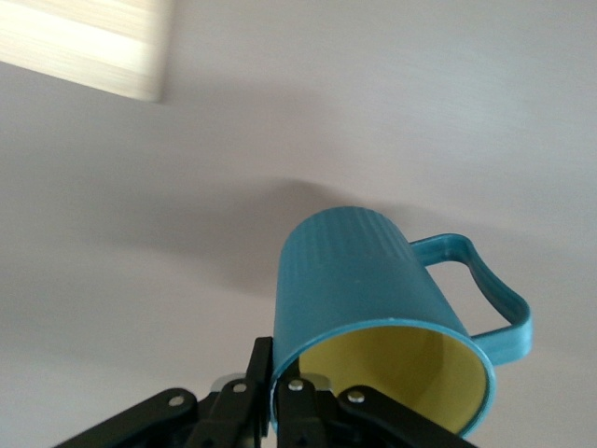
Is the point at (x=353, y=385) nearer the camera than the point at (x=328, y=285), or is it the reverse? The point at (x=328, y=285).
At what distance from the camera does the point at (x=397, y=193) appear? 26.0 cm.
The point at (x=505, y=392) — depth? 31.4 cm.
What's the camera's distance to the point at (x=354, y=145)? 25.1 cm.
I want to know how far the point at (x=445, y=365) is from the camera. 16.6 cm.
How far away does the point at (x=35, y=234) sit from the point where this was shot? 28.1 cm.
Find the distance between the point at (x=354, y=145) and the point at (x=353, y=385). 15.3 cm.
